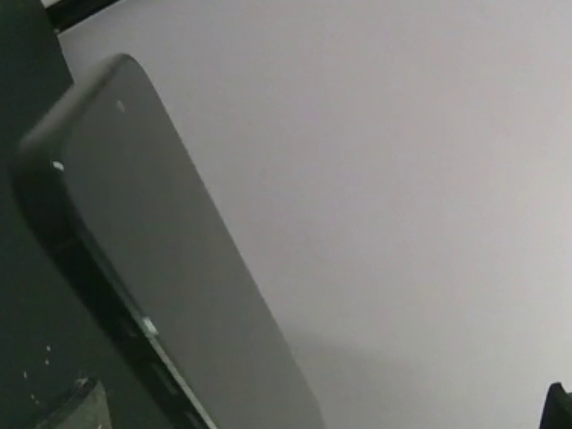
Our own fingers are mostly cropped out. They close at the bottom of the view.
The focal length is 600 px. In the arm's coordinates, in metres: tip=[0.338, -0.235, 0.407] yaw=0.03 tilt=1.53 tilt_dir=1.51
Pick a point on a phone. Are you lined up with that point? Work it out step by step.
Phone: pixel (175, 286)
Spot straight below the gripper: left of the picture
Gap right in the picture ≈ -0.016 m (measured parallel to the ground, though from here the point appears right of the landing spot)
Gap up in the picture ≈ 0.031 m
Picture right, in the arm's axes = (cos(yaw), sin(yaw)) = (cos(0.03), sin(0.03)) = (1.000, 0.030)
Picture up, in the arm's axes = (-sin(yaw), cos(yaw)) = (-0.030, 1.000)
Move = gap right × picture right + gap up × picture up = -0.016 × (1.000, 0.030) + 0.031 × (-0.030, 1.000) = (-0.017, 0.031) m
Goal = tip + move = (0.338, -0.235) + (-0.017, 0.031) = (0.321, -0.204) m
Distance to move = √((-0.017)² + 0.031²) = 0.035 m
Lined up (within 0.02 m)? 0.035 ≥ 0.02, so no
